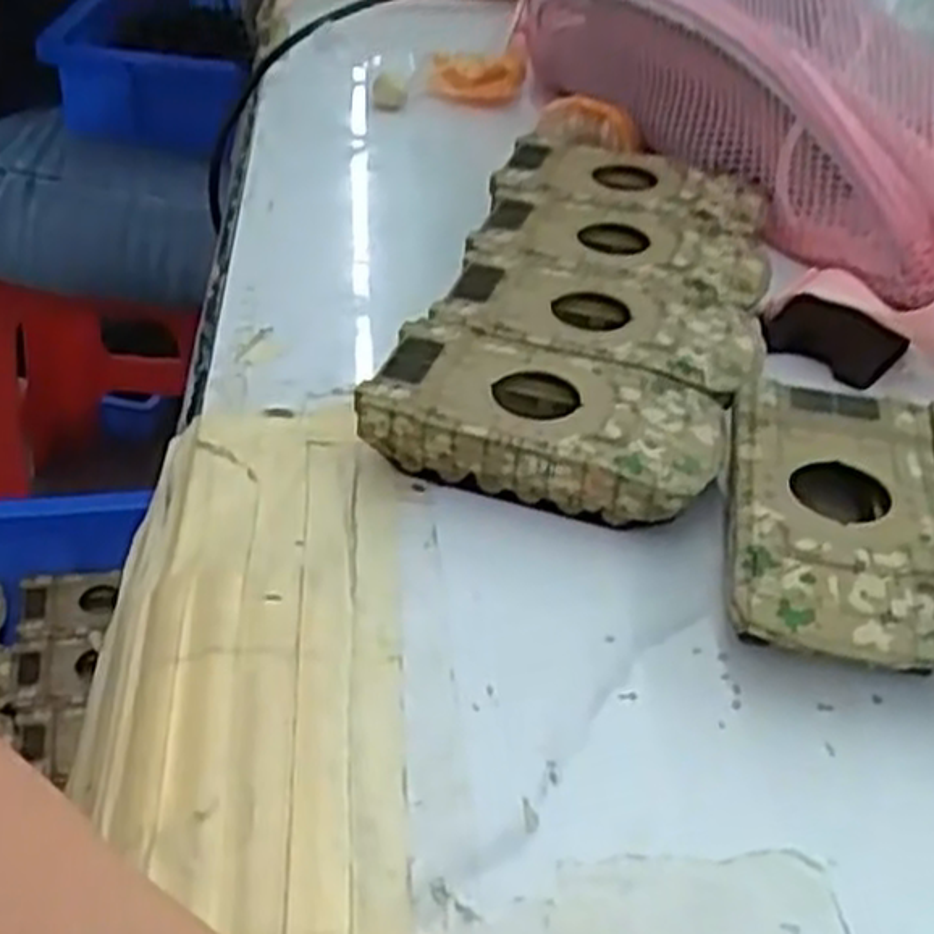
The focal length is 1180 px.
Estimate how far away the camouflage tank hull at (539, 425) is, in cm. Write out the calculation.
Opposite edges: (360, 384), (721, 470)
Real size: about 10.6 cm
Apparent size = sqrt((721 - 360)^2 + (470 - 384)^2) = 371 px
Distance = focal length * real size / apparent size = 1180 * 10.6 / 371 = 33.7 cm
